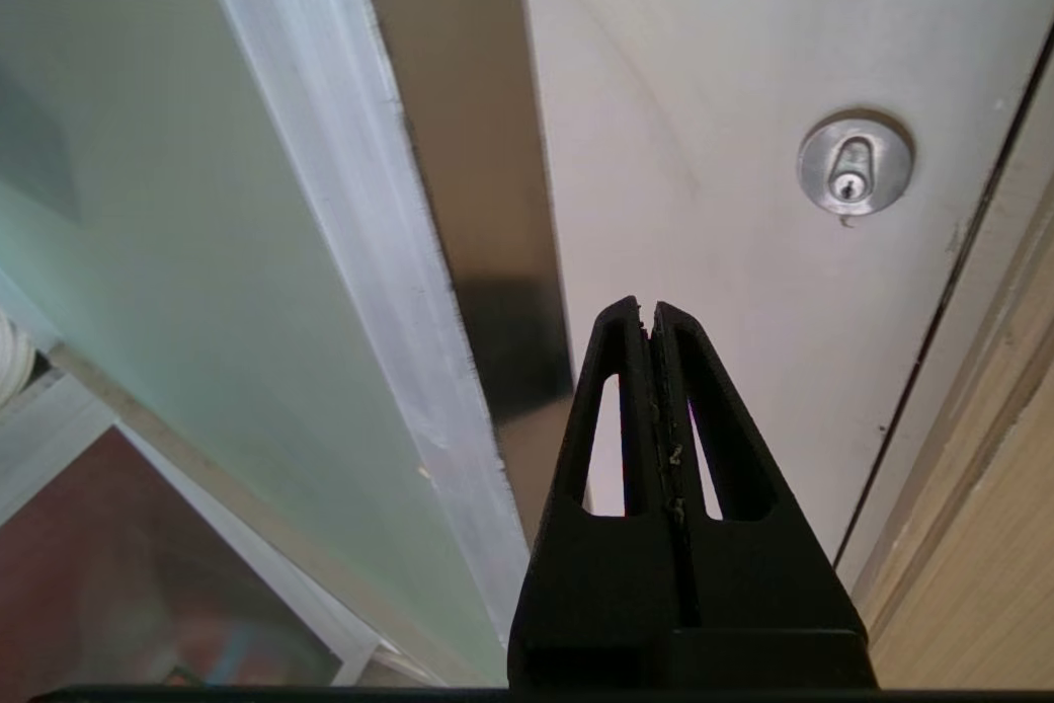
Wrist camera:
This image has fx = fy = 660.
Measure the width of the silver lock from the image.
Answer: 1.9in
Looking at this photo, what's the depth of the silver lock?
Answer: 11.3in
